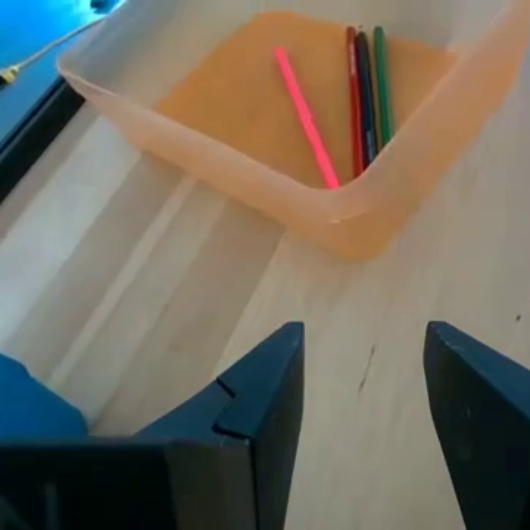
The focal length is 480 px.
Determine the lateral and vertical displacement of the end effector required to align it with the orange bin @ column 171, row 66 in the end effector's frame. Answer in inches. left by 5.1 in / up by 3.1 in
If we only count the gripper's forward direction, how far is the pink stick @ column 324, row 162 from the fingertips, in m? 0.201 m
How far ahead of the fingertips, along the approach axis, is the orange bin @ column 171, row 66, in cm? 30.8 cm
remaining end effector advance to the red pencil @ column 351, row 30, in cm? 29.7 cm
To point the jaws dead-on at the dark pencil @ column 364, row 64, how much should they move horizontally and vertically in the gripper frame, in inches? right by 0.7 in / up by 3.1 in
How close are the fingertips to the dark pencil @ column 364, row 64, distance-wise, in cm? 27.1 cm
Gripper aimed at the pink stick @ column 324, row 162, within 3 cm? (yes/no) yes
